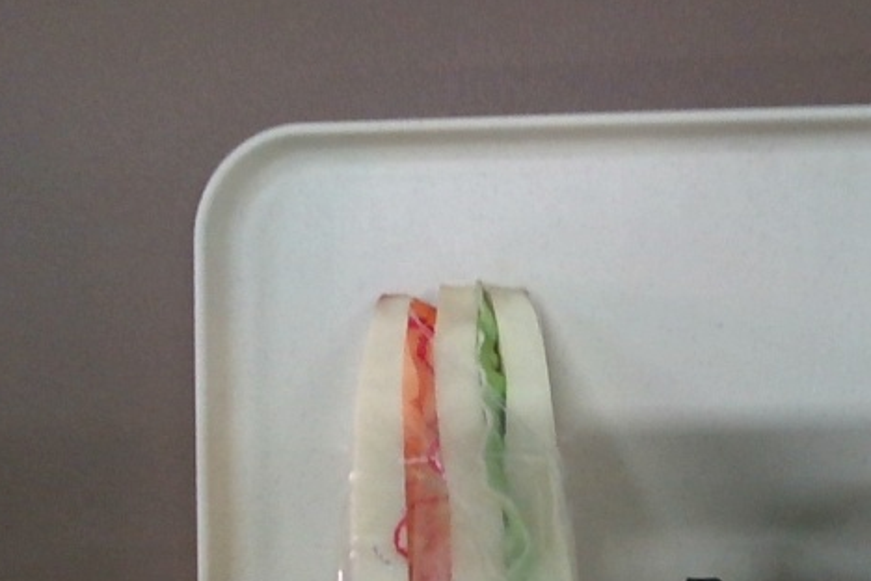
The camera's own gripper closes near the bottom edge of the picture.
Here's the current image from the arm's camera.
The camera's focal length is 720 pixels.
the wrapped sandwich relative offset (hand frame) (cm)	left: 0.1 / up: 1.3 / back: 0.9
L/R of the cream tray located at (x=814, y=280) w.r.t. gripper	right
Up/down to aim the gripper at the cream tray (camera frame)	up
